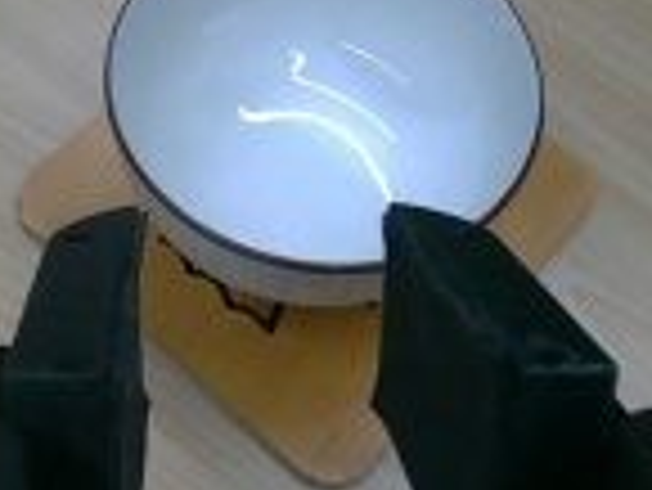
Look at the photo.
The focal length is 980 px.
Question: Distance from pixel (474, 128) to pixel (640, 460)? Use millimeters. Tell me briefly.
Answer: Pixel (474, 128) lies at a distance from pixel (640, 460) of about 197 mm.

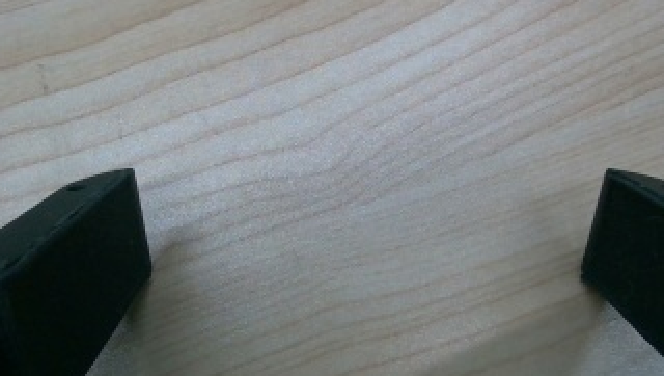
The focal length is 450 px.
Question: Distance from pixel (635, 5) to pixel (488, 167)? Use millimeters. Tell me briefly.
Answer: Pixel (635, 5) lies at a distance from pixel (488, 167) of about 71 mm.

